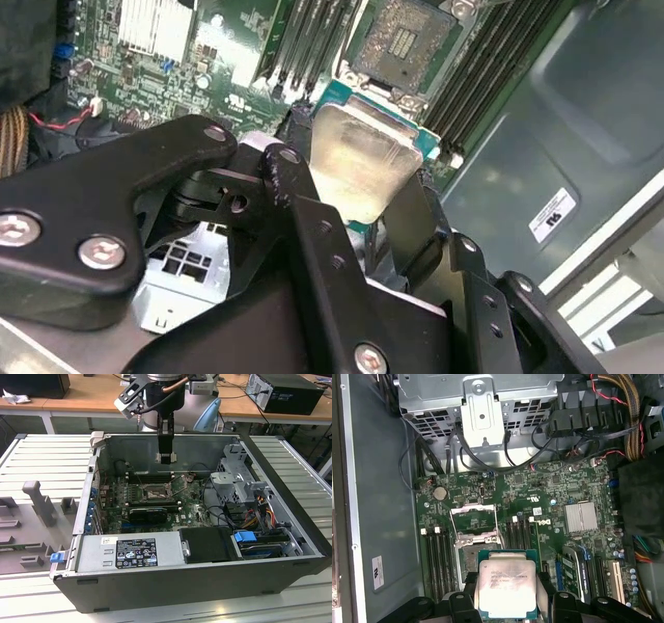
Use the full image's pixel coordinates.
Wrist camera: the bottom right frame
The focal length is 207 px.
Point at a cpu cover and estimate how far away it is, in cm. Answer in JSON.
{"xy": [473, 509], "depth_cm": 31.8}
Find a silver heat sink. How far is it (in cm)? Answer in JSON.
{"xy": [581, 518], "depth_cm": 30.9}
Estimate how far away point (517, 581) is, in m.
0.147
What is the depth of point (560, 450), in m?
0.321
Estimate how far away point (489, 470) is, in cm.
29.3
